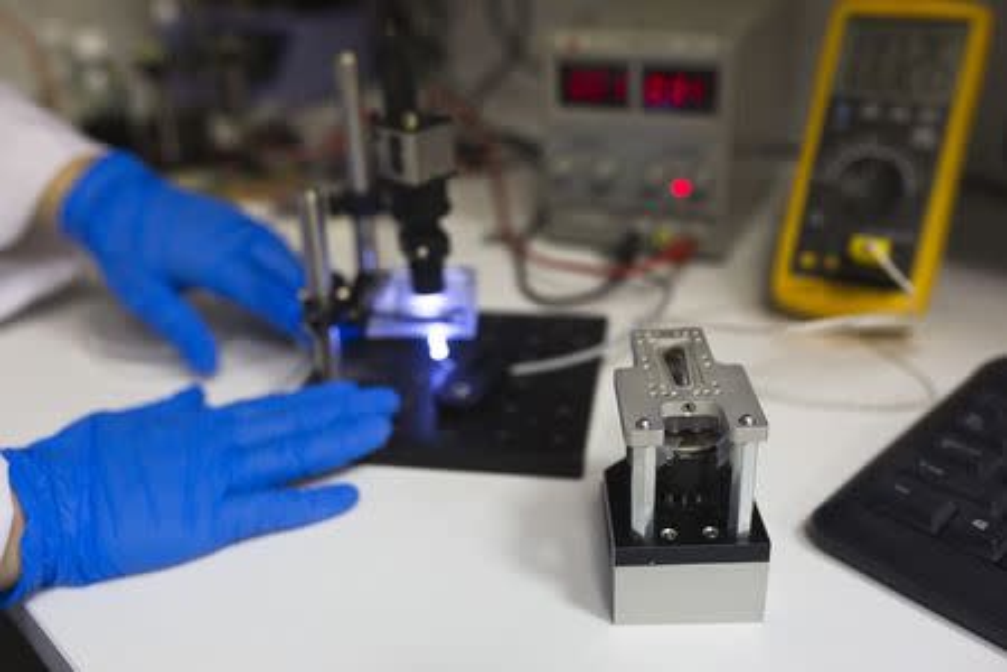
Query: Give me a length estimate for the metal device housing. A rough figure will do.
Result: 12 centimetres
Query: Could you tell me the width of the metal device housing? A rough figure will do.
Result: 6 centimetres
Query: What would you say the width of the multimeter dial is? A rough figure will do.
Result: 5 centimetres
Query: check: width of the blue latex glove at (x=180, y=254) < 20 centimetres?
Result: yes
